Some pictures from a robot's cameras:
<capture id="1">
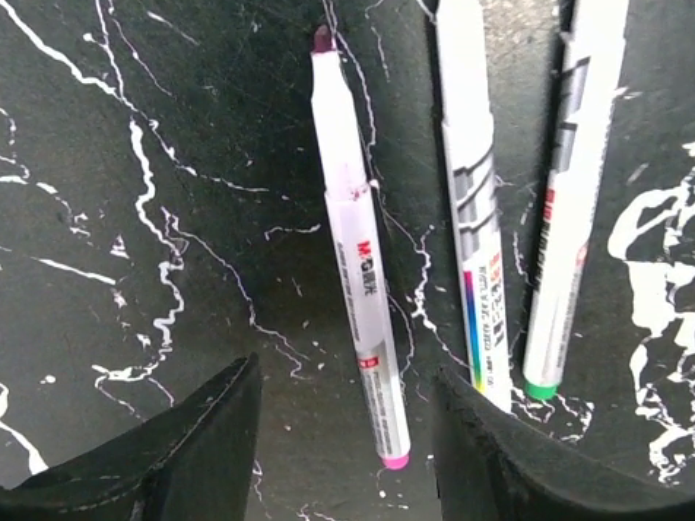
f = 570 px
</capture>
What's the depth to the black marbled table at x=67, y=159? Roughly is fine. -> 120 mm
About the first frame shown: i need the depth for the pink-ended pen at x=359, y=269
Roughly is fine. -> 130 mm
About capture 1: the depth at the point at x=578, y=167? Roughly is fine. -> 120 mm
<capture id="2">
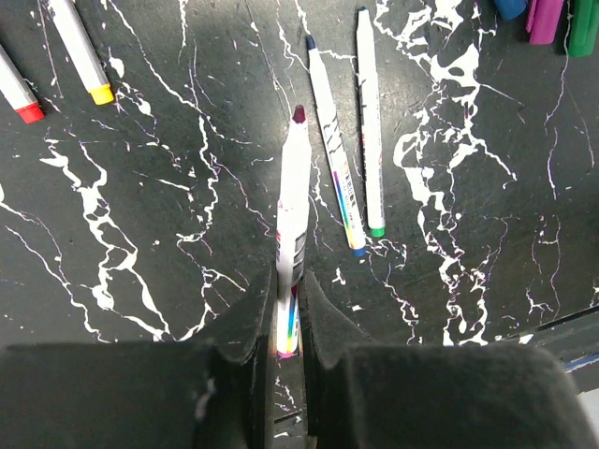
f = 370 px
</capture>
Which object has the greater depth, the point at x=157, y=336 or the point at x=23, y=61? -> the point at x=157, y=336
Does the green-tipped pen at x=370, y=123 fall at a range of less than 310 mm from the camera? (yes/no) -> yes
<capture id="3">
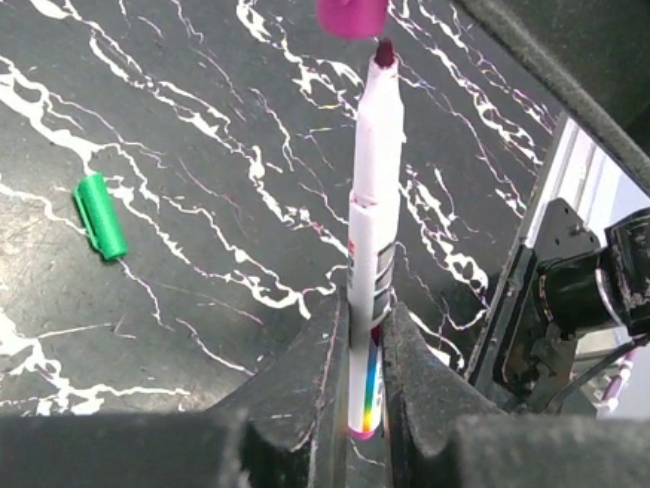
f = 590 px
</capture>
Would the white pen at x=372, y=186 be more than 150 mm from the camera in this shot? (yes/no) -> no
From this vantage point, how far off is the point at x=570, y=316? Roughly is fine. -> 436 mm
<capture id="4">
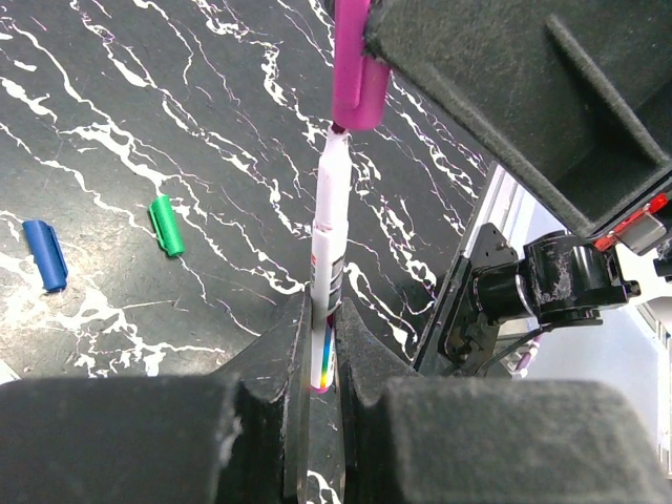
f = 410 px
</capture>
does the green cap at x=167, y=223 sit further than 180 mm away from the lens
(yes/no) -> yes
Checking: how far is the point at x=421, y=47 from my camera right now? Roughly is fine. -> 71 mm
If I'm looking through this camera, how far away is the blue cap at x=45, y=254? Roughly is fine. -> 235 mm
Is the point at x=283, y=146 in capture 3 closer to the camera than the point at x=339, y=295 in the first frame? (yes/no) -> no
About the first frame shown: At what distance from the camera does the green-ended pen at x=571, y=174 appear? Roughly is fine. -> 121 mm
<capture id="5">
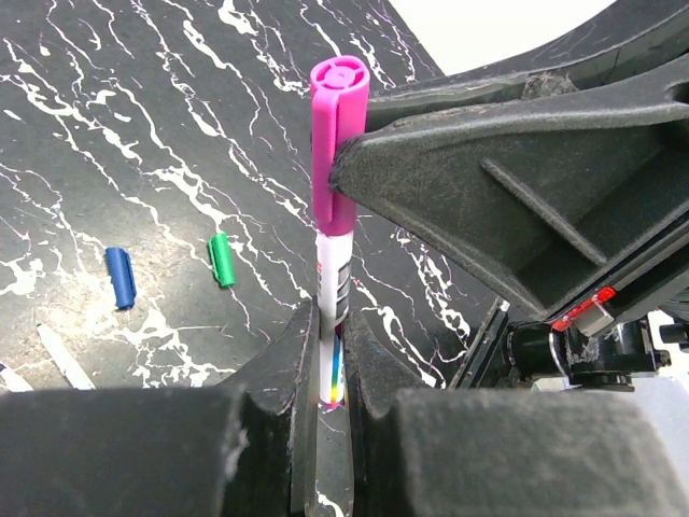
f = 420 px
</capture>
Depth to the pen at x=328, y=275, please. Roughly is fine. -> 123 mm
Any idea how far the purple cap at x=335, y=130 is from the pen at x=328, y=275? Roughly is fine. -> 46 mm
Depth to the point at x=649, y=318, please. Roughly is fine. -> 354 mm
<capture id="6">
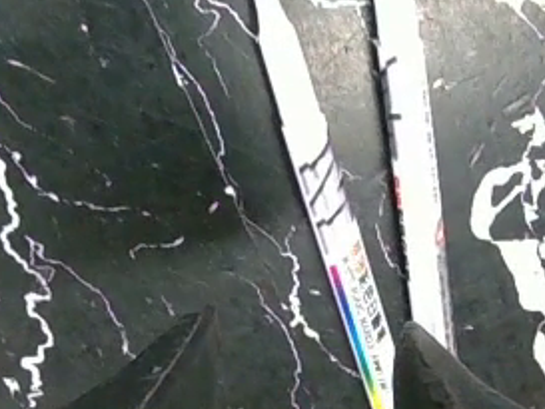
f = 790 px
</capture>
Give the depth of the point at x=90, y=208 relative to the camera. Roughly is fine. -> 181 mm
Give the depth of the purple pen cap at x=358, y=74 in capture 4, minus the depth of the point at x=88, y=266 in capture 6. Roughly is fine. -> -111 mm
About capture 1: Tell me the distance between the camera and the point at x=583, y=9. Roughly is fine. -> 104 mm
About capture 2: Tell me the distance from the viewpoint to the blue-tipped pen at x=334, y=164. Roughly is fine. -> 209 mm
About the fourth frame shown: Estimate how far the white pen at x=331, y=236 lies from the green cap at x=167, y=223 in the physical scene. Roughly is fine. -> 200 mm
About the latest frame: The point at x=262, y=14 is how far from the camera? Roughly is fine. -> 163 mm
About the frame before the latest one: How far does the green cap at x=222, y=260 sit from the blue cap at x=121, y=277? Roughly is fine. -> 72 mm
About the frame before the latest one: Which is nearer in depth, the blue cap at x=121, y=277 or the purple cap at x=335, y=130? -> the purple cap
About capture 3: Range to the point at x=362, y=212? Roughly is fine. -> 114 mm
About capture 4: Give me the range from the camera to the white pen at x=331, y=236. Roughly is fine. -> 114 mm
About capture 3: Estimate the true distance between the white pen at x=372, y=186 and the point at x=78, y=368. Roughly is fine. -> 213 mm
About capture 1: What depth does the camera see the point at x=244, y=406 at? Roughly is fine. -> 125 mm
